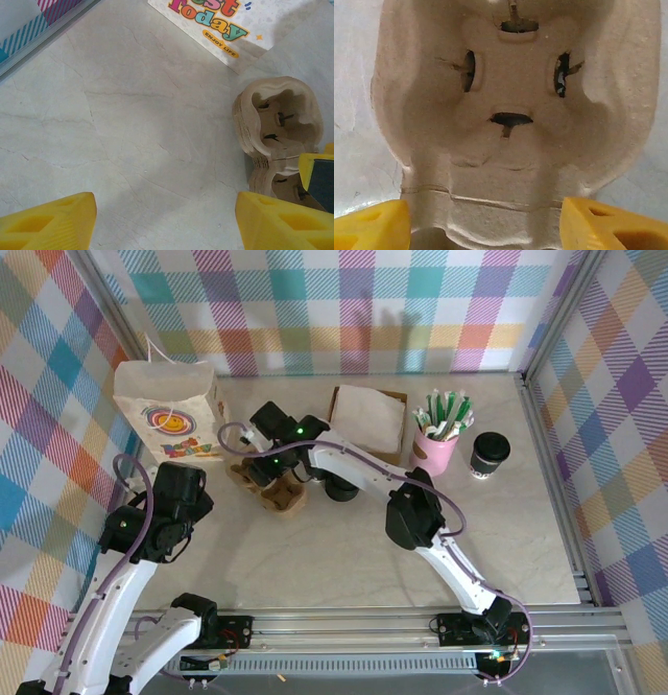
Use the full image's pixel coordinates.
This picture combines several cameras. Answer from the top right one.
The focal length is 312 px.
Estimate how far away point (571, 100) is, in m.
0.142
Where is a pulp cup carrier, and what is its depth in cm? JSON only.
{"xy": [515, 82], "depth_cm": 16.0}
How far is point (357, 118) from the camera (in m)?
0.219
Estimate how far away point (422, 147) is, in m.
0.129
